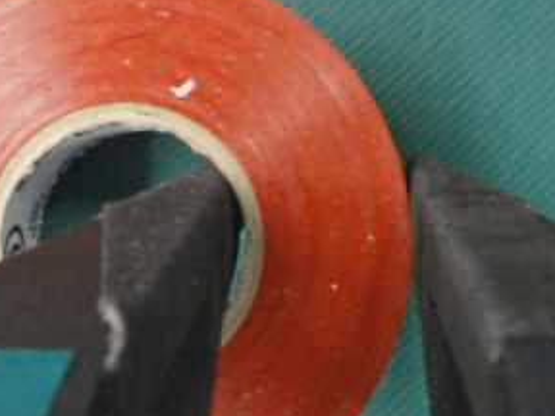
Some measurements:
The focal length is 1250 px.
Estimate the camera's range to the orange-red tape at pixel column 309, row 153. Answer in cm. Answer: Approx. 15.5 cm
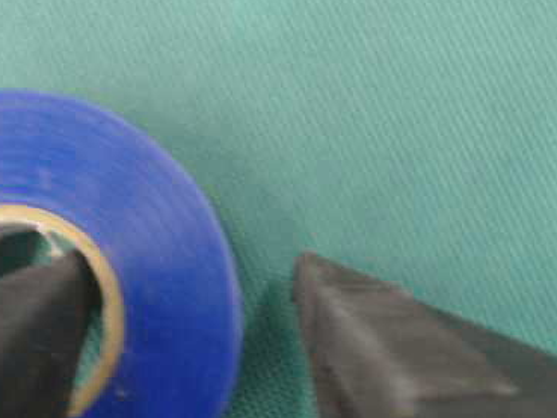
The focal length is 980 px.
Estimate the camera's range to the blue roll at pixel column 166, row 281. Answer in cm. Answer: Approx. 14.9 cm
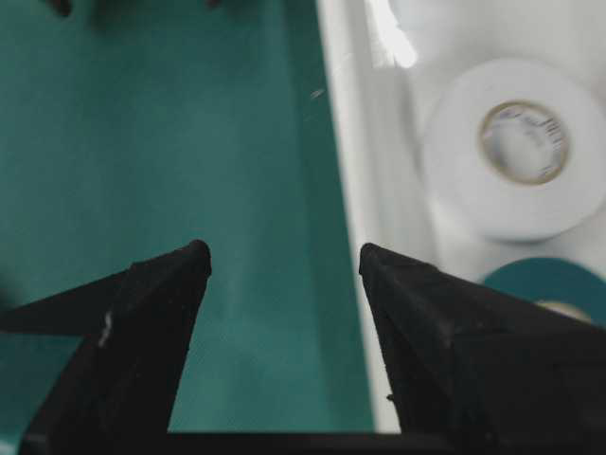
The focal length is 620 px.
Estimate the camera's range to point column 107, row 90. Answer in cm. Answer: Approx. 26.6 cm
